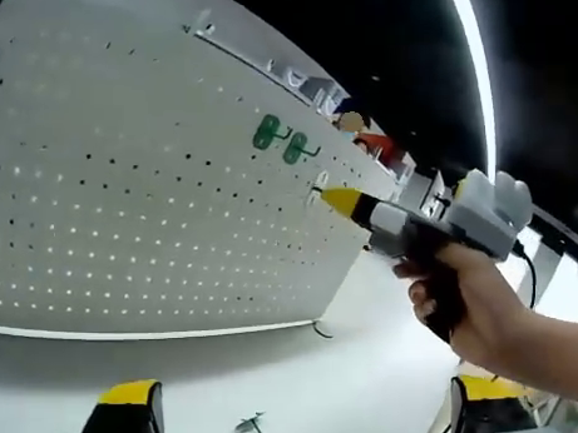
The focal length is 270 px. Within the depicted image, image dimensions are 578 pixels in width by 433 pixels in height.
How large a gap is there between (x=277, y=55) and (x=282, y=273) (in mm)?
3034

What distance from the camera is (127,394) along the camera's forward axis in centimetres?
7.3

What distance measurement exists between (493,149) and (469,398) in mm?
3651

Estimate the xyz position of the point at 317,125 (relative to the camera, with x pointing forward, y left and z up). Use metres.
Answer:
(0.347, -0.037, 0.125)

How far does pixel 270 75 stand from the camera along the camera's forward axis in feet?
7.482

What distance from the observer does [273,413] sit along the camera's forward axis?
28.2cm

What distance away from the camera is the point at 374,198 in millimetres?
222

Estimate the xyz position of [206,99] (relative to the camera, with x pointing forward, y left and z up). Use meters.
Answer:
(0.247, 0.085, 0.123)

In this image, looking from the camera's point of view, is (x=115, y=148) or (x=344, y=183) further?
(x=344, y=183)

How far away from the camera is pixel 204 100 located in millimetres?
247

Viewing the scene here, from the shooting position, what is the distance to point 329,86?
2.752m

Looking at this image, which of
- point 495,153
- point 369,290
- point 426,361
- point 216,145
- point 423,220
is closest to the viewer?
point 423,220

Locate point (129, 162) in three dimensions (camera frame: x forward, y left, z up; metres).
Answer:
(0.225, 0.156, 0.059)

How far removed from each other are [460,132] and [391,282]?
3199mm

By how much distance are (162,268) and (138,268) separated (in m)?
0.031

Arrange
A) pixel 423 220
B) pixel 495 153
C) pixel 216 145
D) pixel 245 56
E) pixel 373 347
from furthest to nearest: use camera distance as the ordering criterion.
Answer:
pixel 495 153, pixel 245 56, pixel 373 347, pixel 216 145, pixel 423 220

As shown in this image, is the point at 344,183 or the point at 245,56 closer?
the point at 344,183

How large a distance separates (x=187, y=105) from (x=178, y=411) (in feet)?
1.094

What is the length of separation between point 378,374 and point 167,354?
0.422m

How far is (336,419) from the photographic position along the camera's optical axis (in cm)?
30.6

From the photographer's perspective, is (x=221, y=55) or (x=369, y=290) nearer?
(x=221, y=55)

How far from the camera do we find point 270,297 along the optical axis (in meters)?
0.444

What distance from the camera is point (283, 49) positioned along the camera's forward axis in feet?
8.927
